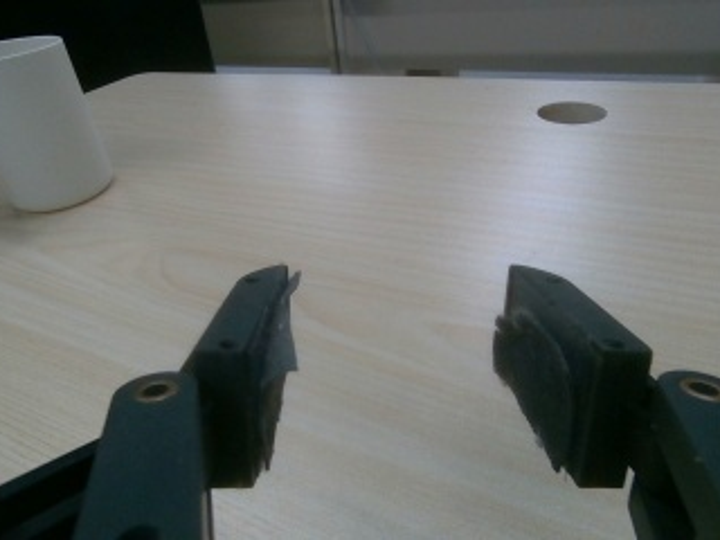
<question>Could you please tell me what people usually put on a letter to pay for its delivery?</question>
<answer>A postage stamp</answer>
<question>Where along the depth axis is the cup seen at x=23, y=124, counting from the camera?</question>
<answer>approximately 28.9 cm</answer>
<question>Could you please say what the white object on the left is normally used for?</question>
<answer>It is normally used for holding drinks.</answer>
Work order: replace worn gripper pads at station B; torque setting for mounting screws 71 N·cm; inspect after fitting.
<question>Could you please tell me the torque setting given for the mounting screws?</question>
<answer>The torque setting for the mounting screws is 71 N·cm.</answer>
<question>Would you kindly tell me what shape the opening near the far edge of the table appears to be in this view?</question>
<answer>An oval</answer>
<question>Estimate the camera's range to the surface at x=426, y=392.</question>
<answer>approximately 17.7 cm</answer>
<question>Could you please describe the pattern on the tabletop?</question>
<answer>The tabletop has a pale, streaky wood-grain pattern.</answer>
